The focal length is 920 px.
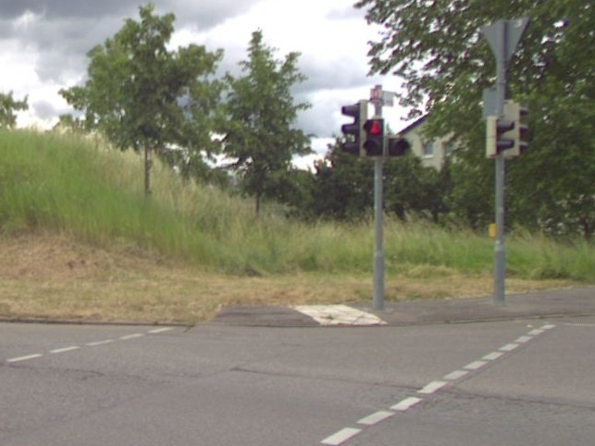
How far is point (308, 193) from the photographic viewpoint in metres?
26.6

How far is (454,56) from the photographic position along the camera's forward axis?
34982 mm

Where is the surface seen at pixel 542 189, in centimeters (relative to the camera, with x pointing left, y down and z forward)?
(-746, -104, 3231)

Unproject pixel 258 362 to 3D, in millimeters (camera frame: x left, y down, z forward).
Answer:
(407, 1377, 9616)

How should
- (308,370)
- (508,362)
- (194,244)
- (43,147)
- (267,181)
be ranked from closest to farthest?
(308,370), (508,362), (194,244), (43,147), (267,181)

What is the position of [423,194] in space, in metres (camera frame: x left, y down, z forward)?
(-6.03, -1.40, 50.08)

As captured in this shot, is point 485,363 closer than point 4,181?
Yes

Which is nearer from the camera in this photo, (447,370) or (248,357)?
(447,370)

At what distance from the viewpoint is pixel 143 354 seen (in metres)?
9.77

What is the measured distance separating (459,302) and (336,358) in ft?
20.2

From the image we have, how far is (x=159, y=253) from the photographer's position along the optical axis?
1870 cm

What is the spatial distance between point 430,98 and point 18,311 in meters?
21.9

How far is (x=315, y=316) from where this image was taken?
13.5 m

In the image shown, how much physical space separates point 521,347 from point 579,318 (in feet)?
11.7

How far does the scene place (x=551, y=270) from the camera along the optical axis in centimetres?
1949

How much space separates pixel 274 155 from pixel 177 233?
6451mm

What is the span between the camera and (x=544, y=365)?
9680 mm

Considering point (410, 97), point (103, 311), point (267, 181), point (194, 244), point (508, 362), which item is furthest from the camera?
point (410, 97)

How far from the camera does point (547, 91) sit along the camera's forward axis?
3188cm

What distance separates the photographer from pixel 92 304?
13.7 meters

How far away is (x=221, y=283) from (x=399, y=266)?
393cm

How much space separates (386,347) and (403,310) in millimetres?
3738

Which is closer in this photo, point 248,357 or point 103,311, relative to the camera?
point 248,357
